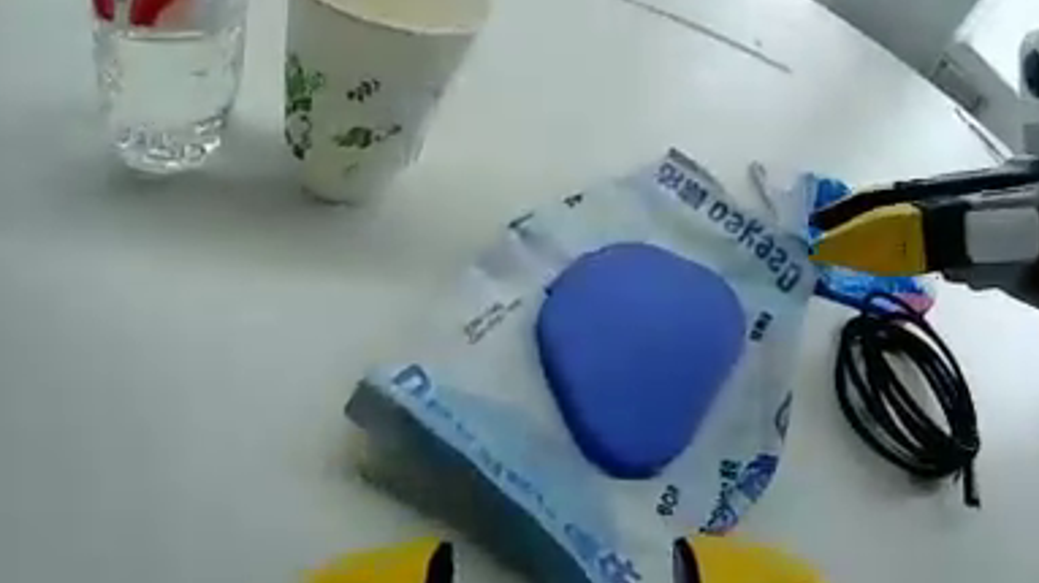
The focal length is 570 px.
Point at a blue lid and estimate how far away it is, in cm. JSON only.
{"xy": [641, 326], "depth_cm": 20.5}
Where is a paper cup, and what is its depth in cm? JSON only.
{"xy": [375, 69], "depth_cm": 15.1}
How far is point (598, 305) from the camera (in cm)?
20.2
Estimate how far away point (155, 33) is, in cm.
12.5
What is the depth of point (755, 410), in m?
0.214
